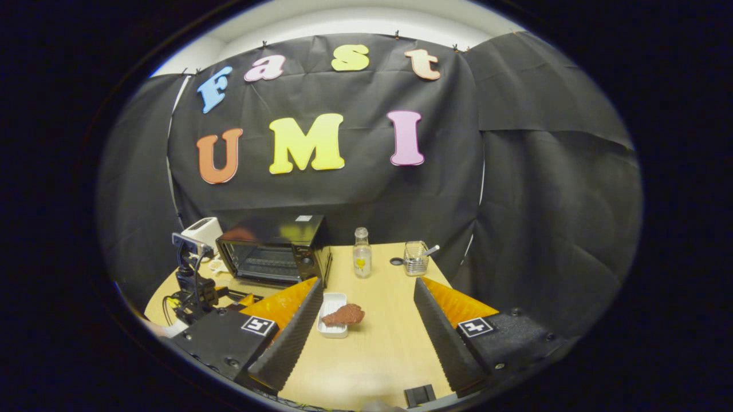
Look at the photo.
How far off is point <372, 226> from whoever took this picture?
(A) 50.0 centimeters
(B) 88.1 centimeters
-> B
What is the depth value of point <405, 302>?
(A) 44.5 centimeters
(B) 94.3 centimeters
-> A
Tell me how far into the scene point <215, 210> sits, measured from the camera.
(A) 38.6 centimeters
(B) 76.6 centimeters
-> B
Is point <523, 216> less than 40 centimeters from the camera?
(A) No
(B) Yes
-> A
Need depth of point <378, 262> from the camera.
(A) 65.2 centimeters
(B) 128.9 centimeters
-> A
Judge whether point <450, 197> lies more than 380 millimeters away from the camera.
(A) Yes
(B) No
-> A
